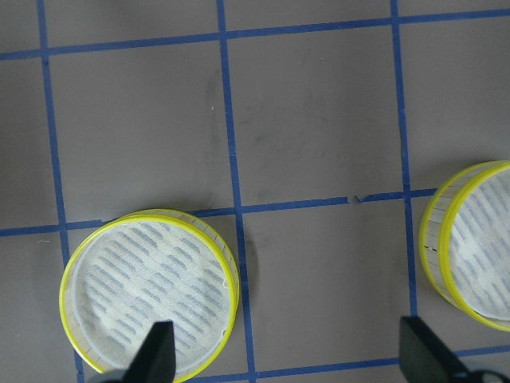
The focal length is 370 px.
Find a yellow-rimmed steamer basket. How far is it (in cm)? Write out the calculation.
Location: (156, 265)
Opposite edges: (61, 281), (237, 303)
Apparent size = sqrt((237 - 61)**2 + (303 - 281)**2) = 177 px
True size ~ 22.1 cm
Depth = focal length * true size / apparent size = 370 * 22.1 / 177 = 46.2 cm
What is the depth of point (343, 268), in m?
0.525
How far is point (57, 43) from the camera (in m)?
0.499
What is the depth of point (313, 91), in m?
0.509
